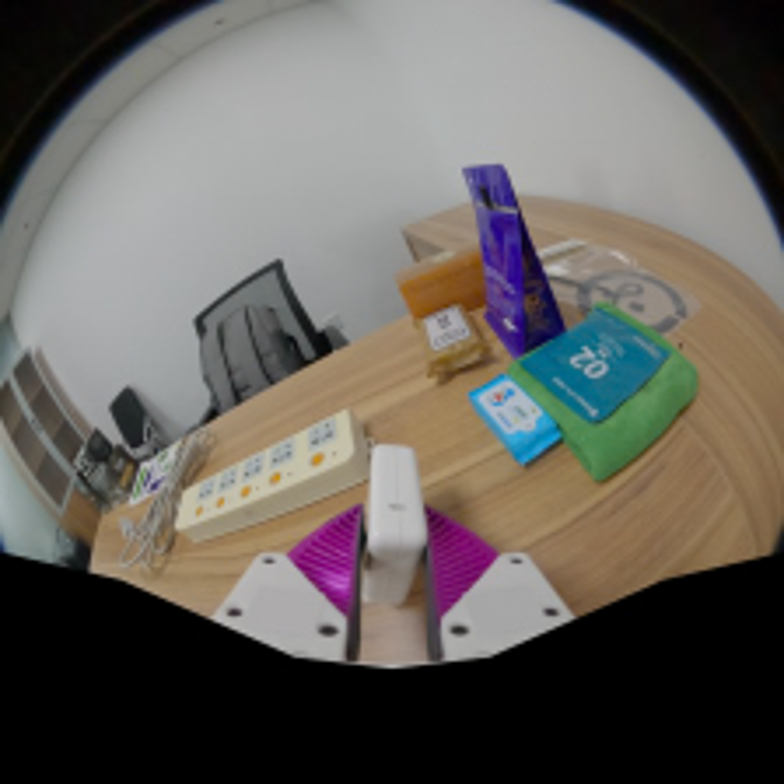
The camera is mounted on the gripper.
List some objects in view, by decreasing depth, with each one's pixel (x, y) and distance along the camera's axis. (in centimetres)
- black mesh office chair: [257, 334], 85.7 cm
- gray backpack: [250, 351], 83.8 cm
- orange box: [456, 278], 37.3 cm
- clear plastic bag: [582, 278], 34.3 cm
- white power strip: [330, 456], 26.0 cm
- purple bag: [523, 313], 25.6 cm
- teal packet: [509, 411], 23.2 cm
- blue tissue packet: [600, 365], 20.9 cm
- green cloth: [603, 449], 16.7 cm

